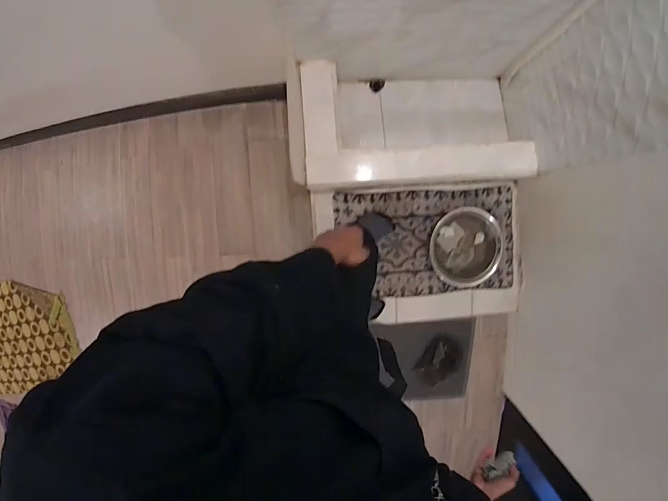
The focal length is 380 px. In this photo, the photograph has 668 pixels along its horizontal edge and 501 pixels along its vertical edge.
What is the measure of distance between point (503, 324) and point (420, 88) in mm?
994

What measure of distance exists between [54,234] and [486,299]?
1.898 metres

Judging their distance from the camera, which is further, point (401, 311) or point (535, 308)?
point (401, 311)

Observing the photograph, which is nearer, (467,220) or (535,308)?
(535,308)

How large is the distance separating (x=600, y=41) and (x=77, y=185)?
77.18 inches

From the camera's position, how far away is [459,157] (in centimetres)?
119.9

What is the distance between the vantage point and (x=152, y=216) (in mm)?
1442

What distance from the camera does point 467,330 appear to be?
1.445 metres

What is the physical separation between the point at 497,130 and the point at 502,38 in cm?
47.6

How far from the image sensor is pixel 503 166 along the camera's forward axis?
117.7 centimetres

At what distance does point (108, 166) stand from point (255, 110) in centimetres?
69.7

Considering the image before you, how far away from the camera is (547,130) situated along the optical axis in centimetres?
101.8

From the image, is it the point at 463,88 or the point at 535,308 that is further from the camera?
the point at 463,88

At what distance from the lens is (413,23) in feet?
2.779

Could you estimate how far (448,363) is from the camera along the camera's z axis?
1482 millimetres

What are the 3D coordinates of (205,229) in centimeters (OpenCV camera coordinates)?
(-50.5, -7.7, 145.2)

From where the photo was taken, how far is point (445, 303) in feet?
4.565

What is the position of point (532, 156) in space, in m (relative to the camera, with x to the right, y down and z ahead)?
(0.667, -0.295, 1.125)

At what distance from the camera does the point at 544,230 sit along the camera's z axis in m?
1.112

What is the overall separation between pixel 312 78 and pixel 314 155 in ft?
0.799

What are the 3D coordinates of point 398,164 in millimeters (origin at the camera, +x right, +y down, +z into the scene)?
(207, -269, 1185)
